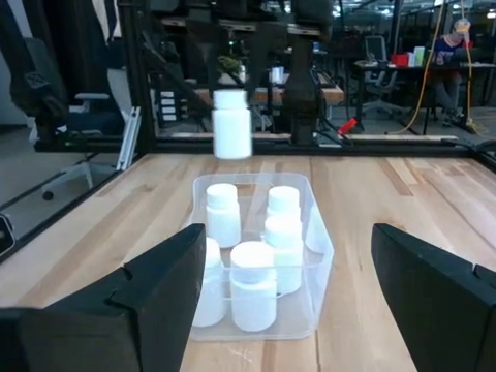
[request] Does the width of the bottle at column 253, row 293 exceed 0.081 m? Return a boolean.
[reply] False
